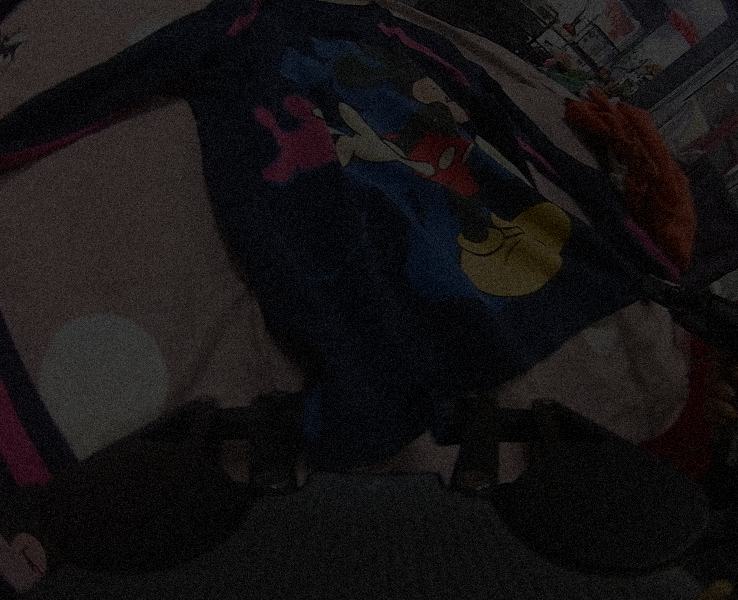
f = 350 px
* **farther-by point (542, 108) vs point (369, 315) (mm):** 254
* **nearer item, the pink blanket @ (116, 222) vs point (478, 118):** pink blanket @ (116, 222)
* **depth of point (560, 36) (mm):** 2647
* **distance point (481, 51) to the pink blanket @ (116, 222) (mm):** 560
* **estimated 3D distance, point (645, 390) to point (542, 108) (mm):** 410
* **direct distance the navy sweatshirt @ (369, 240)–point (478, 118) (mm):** 251
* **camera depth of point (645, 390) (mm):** 291
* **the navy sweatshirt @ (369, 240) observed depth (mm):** 182
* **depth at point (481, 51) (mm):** 435
